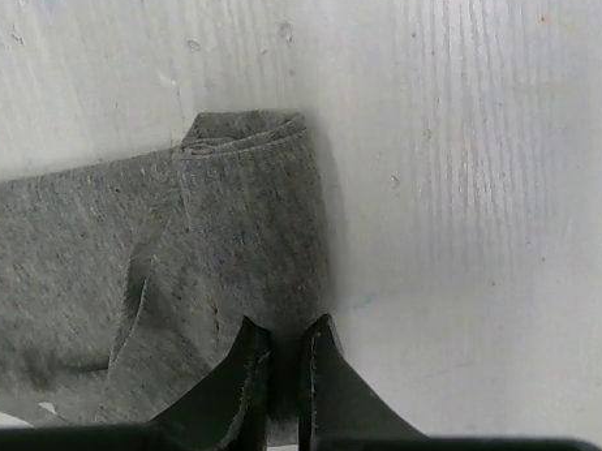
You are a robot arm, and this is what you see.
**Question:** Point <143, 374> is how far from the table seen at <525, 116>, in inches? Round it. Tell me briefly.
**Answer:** A straight line from the table seen at <525, 116> to point <143, 374> would be 5 in long.

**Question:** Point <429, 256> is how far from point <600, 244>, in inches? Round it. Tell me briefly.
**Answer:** A straight line from point <600, 244> to point <429, 256> would be 2 in long.

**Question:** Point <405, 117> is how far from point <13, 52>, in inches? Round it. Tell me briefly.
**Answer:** A straight line from point <13, 52> to point <405, 117> would be 4 in long.

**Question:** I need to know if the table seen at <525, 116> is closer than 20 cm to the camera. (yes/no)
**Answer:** yes

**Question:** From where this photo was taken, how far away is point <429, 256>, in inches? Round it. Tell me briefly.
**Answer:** Seen from the camera, point <429, 256> lies at a depth of 6 in.

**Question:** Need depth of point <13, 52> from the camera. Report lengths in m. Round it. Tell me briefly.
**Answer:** The range from the camera to point <13, 52> is 0.13 m.

